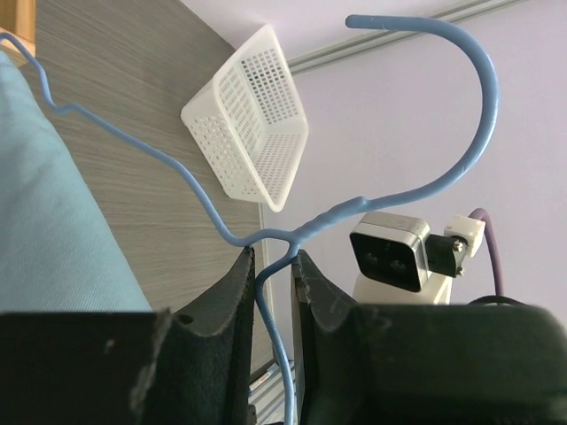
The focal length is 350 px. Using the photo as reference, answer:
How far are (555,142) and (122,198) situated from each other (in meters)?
0.768

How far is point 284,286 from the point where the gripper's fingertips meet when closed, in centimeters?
70.7

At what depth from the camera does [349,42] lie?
0.815 m

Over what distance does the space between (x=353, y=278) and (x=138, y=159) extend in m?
0.533

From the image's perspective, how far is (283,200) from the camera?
2.207ft

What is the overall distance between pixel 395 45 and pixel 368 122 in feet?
0.608

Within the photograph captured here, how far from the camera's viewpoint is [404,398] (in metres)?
0.029

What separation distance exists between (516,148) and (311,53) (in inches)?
19.90

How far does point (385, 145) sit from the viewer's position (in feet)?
2.601

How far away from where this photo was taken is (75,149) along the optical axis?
0.405m

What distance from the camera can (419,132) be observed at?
76.3 centimetres

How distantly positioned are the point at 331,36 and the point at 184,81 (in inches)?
15.09

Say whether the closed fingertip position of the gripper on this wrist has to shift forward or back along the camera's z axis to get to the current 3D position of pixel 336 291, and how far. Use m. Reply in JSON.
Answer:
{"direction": "back", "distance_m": 0.051}

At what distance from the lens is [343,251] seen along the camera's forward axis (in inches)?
32.22

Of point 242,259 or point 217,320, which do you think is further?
point 242,259

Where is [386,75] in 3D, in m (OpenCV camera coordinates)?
(0.237, -0.321, 0.800)

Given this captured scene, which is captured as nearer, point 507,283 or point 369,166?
point 507,283

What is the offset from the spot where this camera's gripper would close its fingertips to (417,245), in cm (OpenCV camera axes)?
(7.6, -0.1, 3.9)

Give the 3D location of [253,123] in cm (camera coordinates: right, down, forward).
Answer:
(-7.3, -21.7, 83.1)

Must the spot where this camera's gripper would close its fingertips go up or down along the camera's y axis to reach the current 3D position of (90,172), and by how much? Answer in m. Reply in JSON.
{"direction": "up", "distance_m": 0.069}

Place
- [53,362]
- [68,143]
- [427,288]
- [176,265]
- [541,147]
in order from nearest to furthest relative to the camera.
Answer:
1. [53,362]
2. [427,288]
3. [68,143]
4. [176,265]
5. [541,147]

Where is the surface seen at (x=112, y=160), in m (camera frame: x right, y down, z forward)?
(-0.224, -0.070, 0.451)

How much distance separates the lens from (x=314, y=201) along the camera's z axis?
85.7 centimetres

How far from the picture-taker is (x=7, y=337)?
3.2cm

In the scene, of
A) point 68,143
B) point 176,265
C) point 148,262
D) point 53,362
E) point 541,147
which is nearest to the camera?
point 53,362

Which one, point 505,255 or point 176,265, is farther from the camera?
point 505,255

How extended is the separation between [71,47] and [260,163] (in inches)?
16.85
